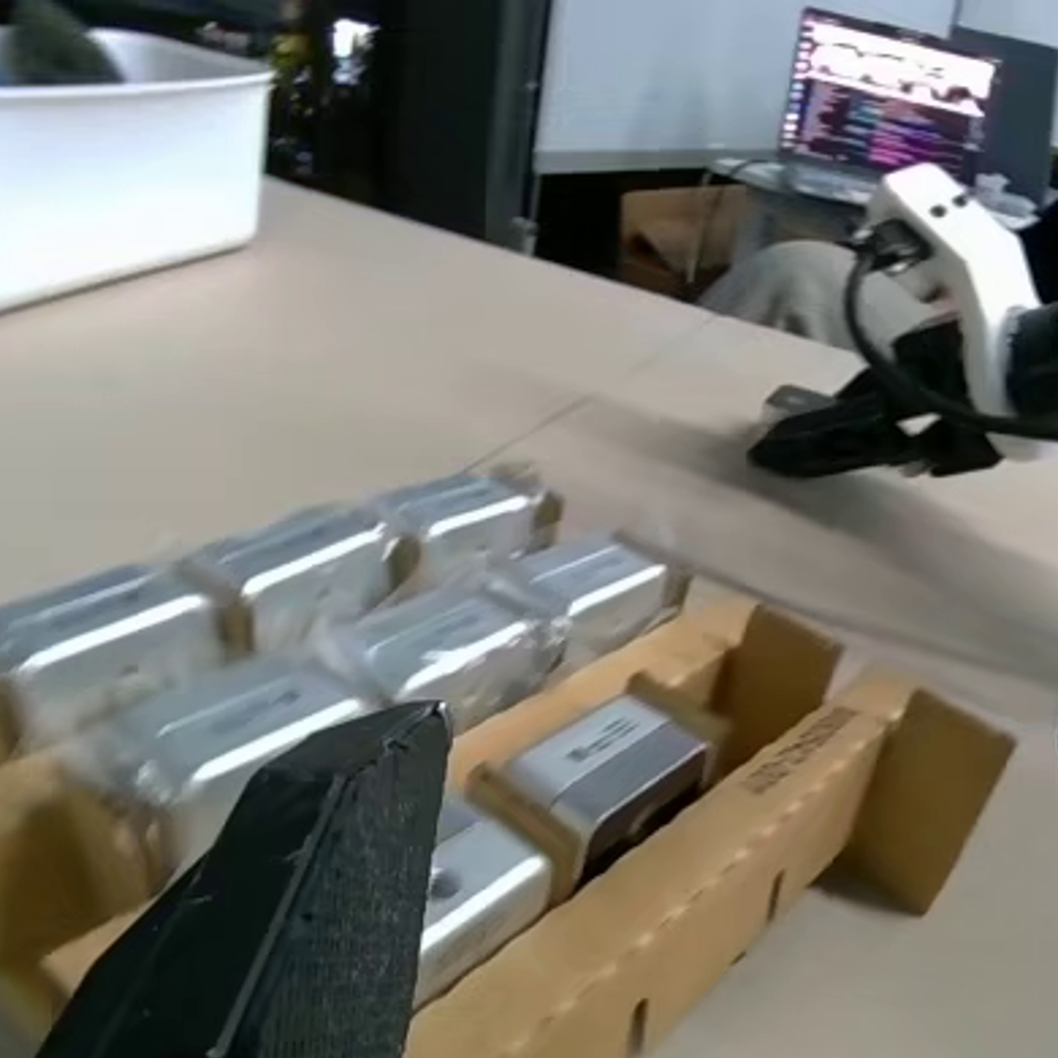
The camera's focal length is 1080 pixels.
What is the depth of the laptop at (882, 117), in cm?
151.0
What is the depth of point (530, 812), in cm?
18.9
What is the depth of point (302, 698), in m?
0.20
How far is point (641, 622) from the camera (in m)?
0.26
